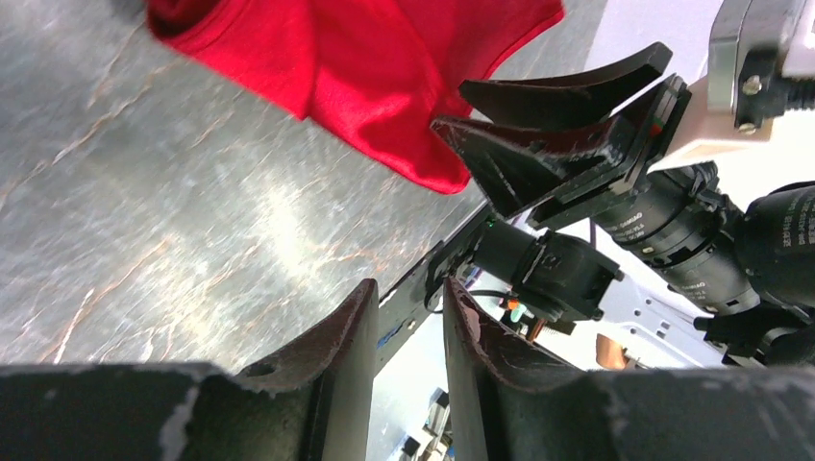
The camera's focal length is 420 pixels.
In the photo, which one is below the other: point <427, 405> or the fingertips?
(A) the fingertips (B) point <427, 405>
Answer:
B
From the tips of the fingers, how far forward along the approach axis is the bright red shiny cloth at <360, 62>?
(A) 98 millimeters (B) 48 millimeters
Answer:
A
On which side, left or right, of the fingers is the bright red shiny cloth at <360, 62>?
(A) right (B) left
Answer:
B
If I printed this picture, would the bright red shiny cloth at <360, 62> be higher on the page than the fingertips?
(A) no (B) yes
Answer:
B
